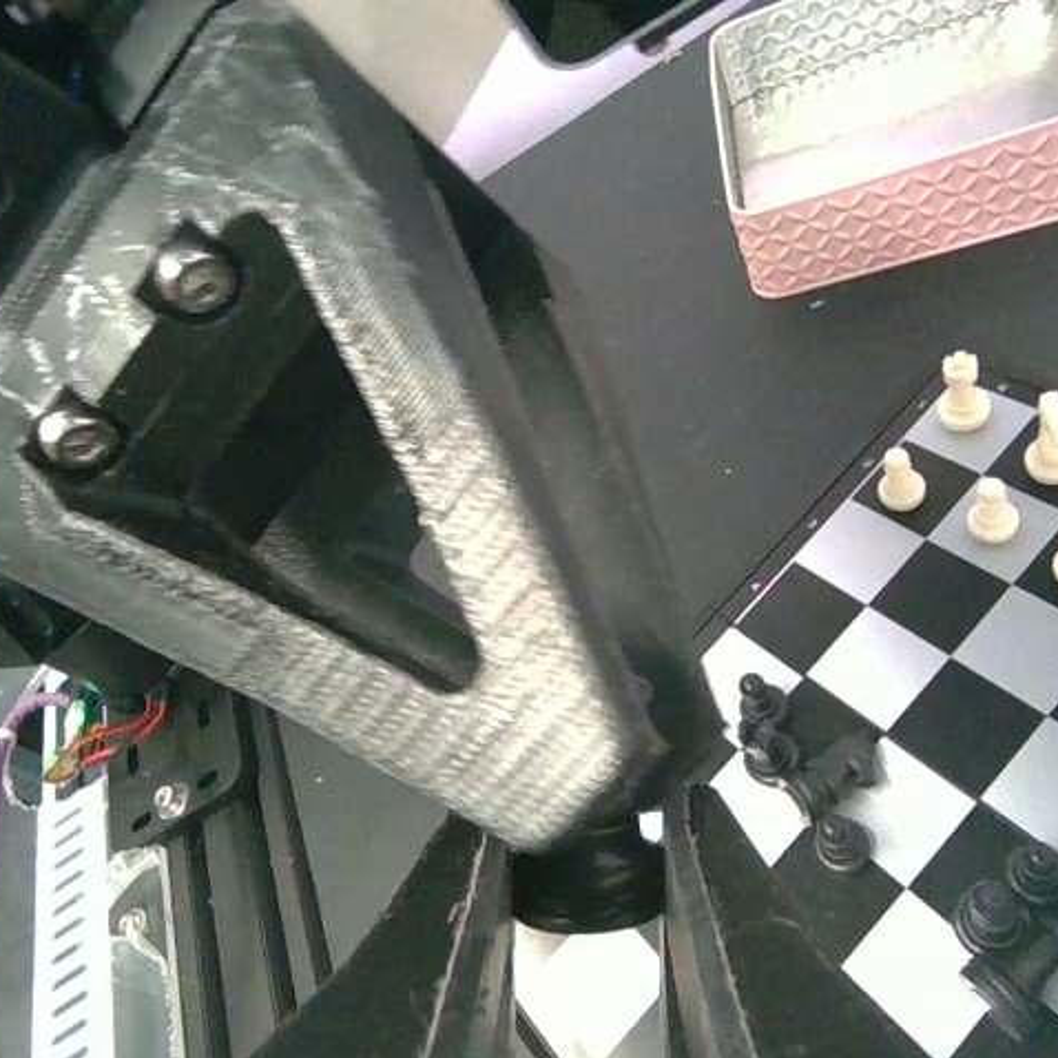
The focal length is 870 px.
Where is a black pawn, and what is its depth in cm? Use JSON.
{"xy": [990, 917], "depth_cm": 21.7}
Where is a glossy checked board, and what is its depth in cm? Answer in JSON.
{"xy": [1034, 709], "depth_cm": 25.0}
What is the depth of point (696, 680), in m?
0.098
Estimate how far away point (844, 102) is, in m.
0.472
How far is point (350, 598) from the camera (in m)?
0.114
